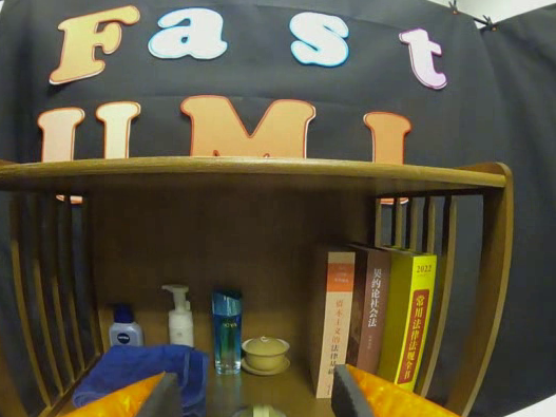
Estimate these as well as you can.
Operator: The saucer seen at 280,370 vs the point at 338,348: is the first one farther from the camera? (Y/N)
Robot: Y.
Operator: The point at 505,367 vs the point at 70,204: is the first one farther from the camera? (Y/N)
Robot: Y.
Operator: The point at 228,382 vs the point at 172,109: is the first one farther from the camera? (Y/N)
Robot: N.
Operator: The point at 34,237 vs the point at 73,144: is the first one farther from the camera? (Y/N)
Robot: N.
